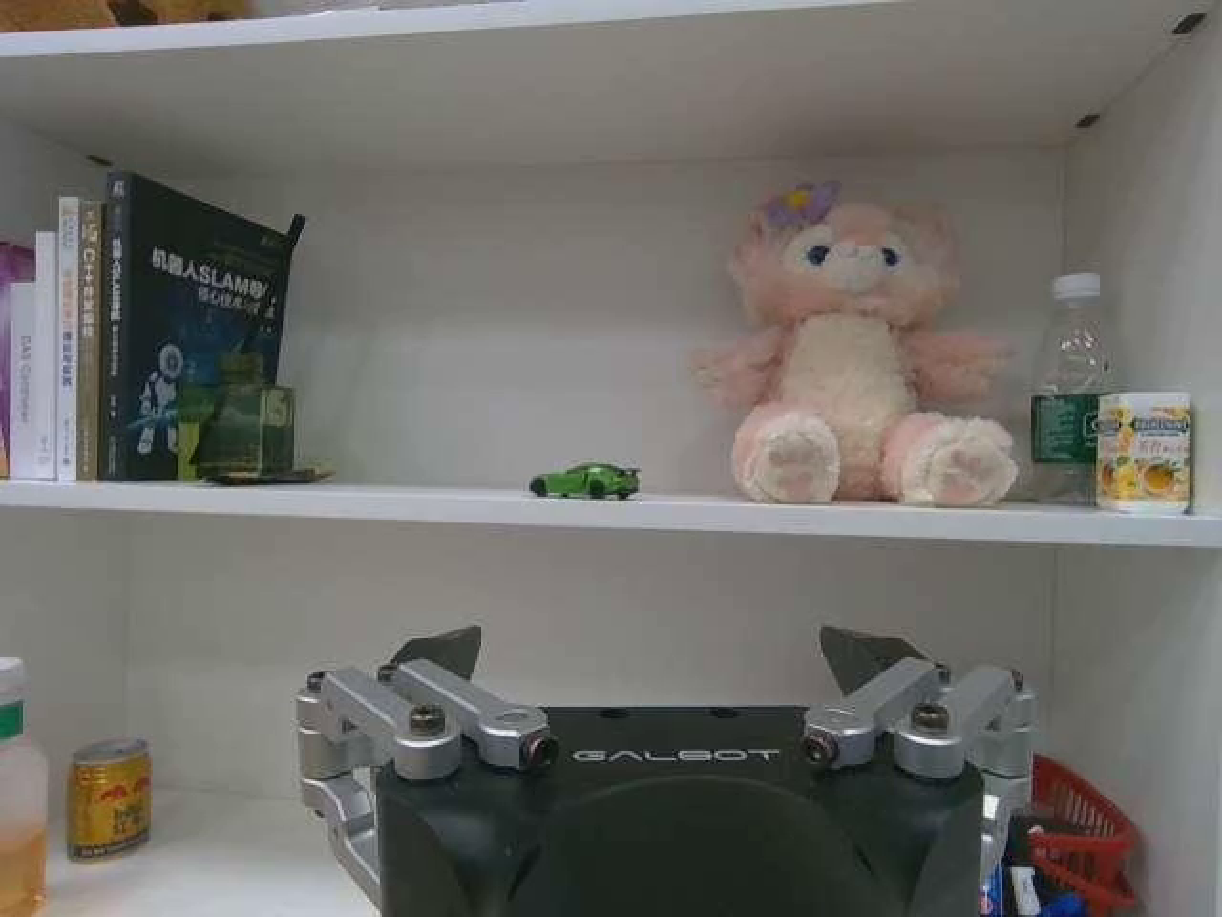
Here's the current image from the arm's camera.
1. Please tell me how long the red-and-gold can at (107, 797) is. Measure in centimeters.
I'd say 9.7 centimeters.
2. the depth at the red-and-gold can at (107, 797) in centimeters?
Looks like 67.0 centimeters.
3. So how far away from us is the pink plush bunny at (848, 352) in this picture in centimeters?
The depth is 58.2 centimeters.
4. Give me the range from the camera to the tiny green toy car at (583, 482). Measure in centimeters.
About 52.0 centimeters.
